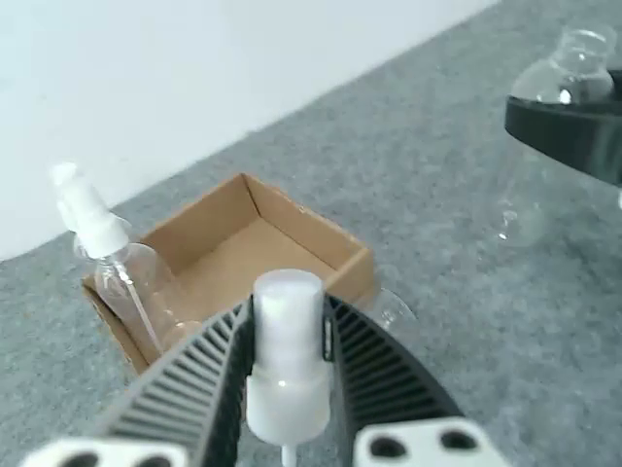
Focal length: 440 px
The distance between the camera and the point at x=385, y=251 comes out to 0.351 m.
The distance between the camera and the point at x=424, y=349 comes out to 0.285 m.
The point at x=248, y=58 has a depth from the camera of 0.480 m.
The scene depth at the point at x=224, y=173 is 0.480 m.
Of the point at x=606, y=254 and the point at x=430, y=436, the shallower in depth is the point at x=430, y=436.
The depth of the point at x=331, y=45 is 0.526 m.
